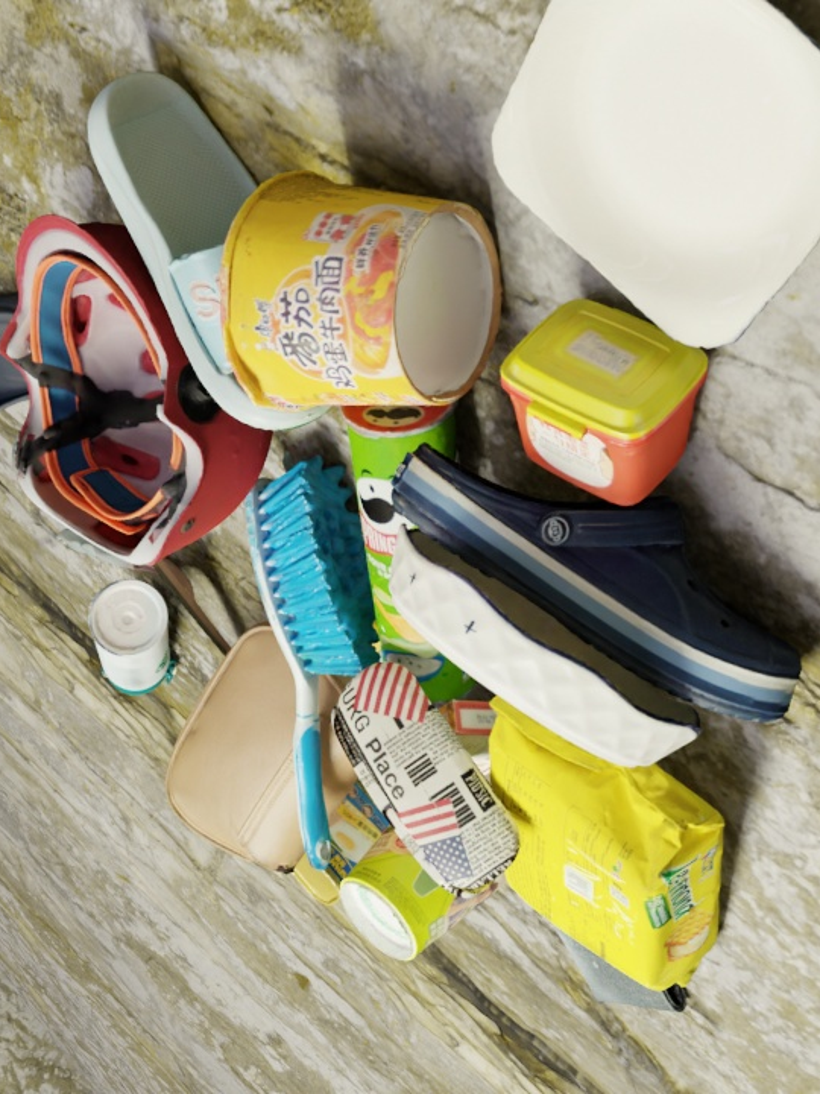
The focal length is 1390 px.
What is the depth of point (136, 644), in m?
1.24
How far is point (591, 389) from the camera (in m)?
0.69
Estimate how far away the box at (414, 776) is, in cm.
93.5
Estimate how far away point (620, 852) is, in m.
0.90
